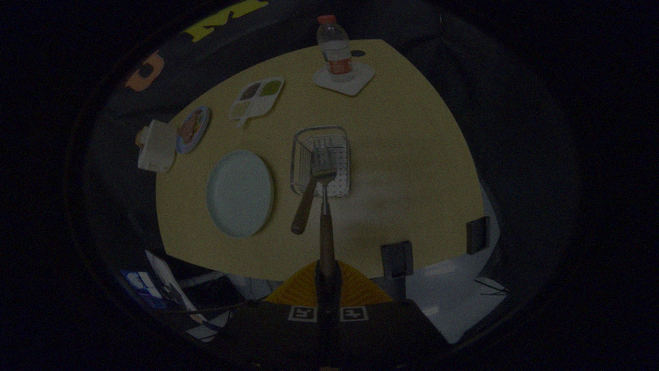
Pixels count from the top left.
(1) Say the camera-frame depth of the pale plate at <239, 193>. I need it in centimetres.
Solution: 32.4 cm
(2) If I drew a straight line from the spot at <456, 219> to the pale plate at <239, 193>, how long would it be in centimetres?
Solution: 45.4 cm
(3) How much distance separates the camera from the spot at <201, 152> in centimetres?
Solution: 37.8 cm
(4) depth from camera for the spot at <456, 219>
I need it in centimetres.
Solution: 25.0 cm
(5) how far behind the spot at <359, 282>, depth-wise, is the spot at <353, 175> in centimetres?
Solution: 19.8 cm
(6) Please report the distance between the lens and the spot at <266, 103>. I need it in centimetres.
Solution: 33.9 cm
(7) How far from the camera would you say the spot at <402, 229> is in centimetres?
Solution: 26.6 cm
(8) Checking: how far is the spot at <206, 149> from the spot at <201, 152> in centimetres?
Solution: 3.2 cm
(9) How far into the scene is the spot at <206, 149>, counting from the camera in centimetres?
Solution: 37.4 cm
